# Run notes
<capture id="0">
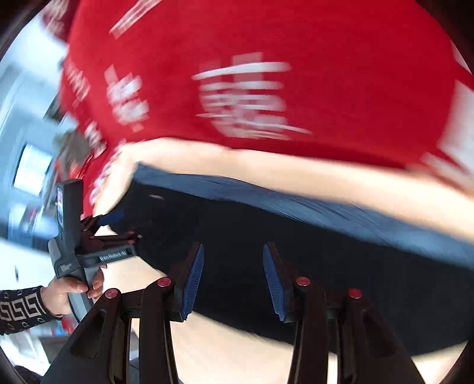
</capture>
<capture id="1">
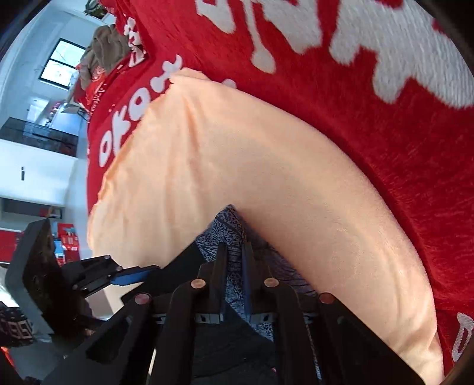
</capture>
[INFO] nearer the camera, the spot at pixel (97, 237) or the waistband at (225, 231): the waistband at (225, 231)
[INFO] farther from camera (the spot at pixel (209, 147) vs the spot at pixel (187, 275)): the spot at pixel (209, 147)
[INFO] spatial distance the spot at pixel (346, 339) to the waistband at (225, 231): 11.9 centimetres
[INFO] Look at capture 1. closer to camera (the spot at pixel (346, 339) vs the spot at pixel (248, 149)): the spot at pixel (346, 339)
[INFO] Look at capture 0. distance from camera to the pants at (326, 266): 18.0 centimetres
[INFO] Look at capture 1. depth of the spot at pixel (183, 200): 20.9 centimetres
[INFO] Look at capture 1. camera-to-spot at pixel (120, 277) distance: 17.2 centimetres
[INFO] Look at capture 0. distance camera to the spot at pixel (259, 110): 21.1 centimetres
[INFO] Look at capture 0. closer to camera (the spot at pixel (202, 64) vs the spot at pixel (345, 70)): the spot at pixel (345, 70)
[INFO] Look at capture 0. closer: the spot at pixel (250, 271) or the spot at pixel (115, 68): the spot at pixel (250, 271)
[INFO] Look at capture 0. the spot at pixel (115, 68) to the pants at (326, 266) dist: 55.1 centimetres
